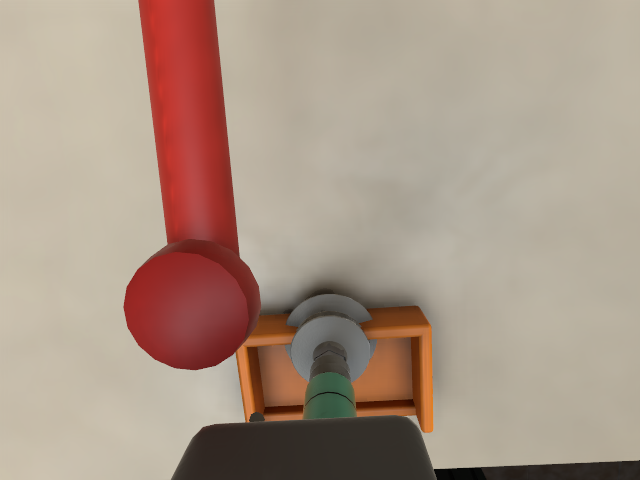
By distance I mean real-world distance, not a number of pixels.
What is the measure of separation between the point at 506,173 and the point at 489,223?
0.024 meters

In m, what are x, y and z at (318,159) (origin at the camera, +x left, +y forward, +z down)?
(0.001, 0.164, -0.038)

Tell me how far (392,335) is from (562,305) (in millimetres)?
92

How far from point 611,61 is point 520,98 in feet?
0.132

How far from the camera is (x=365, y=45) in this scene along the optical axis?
0.153 metres

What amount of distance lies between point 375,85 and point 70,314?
0.193m

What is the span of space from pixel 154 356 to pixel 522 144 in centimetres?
16.9

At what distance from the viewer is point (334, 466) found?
40 millimetres

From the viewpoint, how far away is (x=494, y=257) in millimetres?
171

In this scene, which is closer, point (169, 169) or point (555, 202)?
point (169, 169)

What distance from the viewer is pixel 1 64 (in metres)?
0.159

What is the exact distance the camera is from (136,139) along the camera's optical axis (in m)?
0.164

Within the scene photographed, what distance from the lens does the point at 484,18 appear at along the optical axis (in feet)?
0.490

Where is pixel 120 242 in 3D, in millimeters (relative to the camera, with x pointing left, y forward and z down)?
(100, 175, 1)

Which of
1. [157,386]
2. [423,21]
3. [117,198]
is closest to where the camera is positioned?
[423,21]

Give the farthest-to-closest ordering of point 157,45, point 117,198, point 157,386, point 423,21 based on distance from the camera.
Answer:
point 157,386
point 117,198
point 423,21
point 157,45

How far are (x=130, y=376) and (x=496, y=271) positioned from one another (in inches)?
7.91

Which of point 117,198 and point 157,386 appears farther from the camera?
point 157,386

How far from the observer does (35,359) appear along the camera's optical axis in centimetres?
19.0

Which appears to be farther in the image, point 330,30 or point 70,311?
point 70,311

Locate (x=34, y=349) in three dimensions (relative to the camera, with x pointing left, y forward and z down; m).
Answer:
(0.155, 0.189, 0.059)

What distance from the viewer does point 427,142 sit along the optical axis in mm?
161

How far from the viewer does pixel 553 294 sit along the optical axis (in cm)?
17.4
